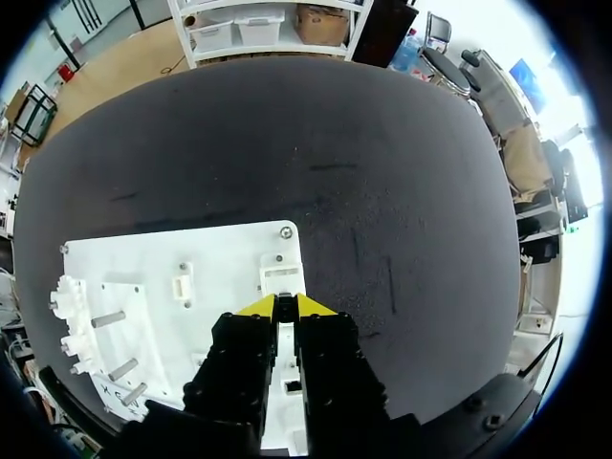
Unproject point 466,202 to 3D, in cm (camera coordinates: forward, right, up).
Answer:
(19.5, 22.5, 2.8)

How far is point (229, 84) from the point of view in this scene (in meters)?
0.187

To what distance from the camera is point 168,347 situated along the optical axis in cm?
12.7

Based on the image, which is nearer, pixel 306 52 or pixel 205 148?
pixel 205 148

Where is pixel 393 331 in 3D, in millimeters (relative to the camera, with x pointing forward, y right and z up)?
(158, 95, -104)

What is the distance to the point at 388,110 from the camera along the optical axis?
8.01 inches

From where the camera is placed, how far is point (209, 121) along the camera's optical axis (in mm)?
176

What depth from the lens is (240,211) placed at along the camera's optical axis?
0.164m

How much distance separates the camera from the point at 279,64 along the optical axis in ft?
0.659

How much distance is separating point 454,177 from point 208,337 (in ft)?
1.062

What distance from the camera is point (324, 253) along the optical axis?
16.5cm

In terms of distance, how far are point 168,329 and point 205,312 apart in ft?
0.140

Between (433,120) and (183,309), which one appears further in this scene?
(433,120)

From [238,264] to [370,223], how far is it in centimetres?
11.8

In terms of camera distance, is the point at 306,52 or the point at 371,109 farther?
the point at 306,52

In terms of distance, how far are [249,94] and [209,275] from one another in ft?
0.620

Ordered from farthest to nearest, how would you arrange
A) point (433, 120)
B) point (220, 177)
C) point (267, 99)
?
point (433, 120) > point (267, 99) > point (220, 177)

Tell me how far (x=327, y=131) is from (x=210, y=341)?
220 mm

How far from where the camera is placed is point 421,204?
0.604ft

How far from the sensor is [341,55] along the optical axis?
1021 mm

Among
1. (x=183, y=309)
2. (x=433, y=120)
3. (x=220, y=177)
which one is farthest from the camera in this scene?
(x=433, y=120)

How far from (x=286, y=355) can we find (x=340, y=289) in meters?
0.072

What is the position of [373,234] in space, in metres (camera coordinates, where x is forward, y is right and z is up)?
(0.172, 0.070, -0.010)
